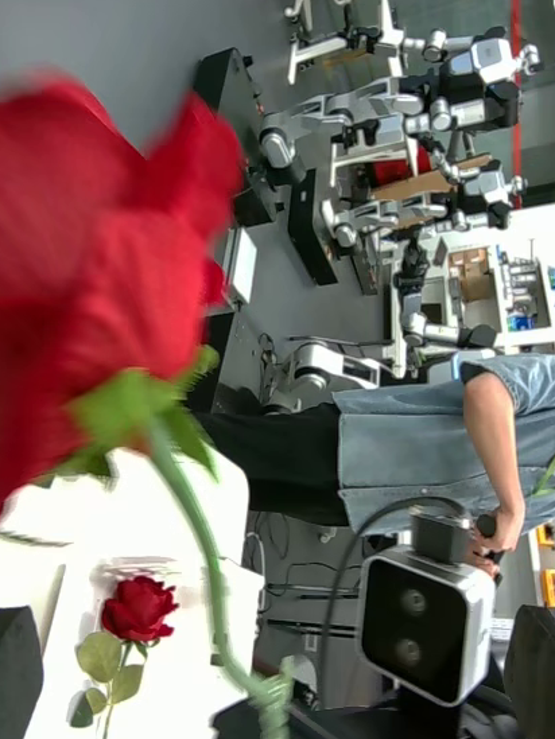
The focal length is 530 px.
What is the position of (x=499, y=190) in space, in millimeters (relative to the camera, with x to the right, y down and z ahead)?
(1515, -1228, 3579)

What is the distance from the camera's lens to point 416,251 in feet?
6.13

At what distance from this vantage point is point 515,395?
1079 millimetres

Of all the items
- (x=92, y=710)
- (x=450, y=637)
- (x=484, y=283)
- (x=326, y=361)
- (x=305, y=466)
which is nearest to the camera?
(x=450, y=637)

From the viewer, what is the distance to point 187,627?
71.9 centimetres

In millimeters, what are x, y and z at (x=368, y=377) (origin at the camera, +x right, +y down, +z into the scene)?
(368, 32, 2146)

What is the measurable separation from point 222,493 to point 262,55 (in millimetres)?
3442

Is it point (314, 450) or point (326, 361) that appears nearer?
point (314, 450)

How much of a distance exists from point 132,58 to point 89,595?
217.0 cm

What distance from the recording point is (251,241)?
2901 millimetres

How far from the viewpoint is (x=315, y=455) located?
1214 mm

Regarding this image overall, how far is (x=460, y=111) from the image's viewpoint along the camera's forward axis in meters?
2.29

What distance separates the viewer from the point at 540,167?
18.368 feet

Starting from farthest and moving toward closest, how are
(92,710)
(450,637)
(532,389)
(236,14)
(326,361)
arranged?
(236,14) > (326,361) > (532,389) > (92,710) > (450,637)

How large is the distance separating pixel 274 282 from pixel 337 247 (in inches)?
40.61

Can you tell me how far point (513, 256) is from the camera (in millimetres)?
5460

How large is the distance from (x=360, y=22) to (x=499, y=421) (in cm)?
451.5

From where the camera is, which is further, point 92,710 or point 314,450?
point 314,450

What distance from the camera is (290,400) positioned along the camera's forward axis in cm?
228.6

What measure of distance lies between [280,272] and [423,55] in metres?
1.49

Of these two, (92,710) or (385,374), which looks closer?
(92,710)

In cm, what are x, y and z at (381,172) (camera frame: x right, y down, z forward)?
(111.2, -210.0, 558.7)

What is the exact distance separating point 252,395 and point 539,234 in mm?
4333
